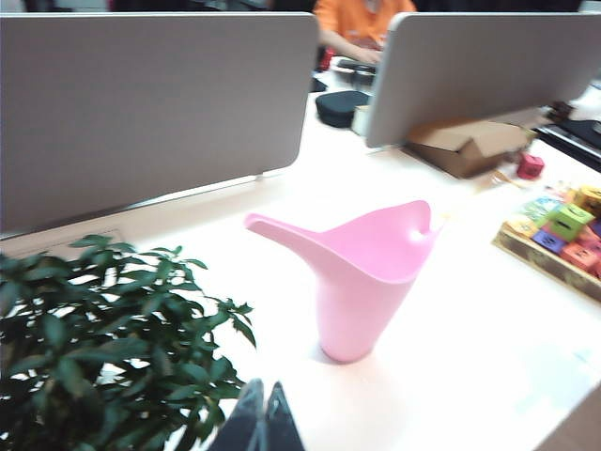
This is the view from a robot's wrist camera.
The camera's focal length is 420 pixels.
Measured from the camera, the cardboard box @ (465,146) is 106.4 cm away.
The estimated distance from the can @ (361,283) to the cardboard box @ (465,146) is 73.2 cm.
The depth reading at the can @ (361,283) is 46.8 cm.
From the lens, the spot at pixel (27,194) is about 68.8 cm away.
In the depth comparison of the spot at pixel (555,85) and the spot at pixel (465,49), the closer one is the spot at pixel (465,49).
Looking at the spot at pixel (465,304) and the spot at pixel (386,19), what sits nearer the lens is the spot at pixel (465,304).
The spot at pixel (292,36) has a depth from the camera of 79.0 cm.
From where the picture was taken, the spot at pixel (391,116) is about 109.6 cm away.
